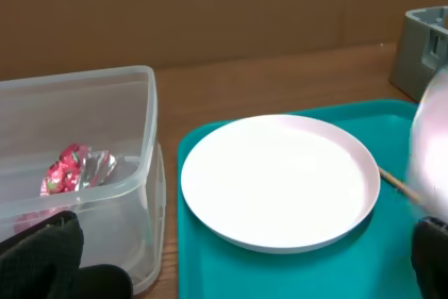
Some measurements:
28 cm: is the pale plate @ (279, 181) wider than that? -> no
Give me the range from the camera to the red wrapper @ (68, 169). Answer in centimeters. -> Its depth is about 33.0 cm.
How far is the red wrapper @ (68, 169) to the pale plate @ (279, 181)? Answer in centimeters. -> Looks like 20.3 cm.
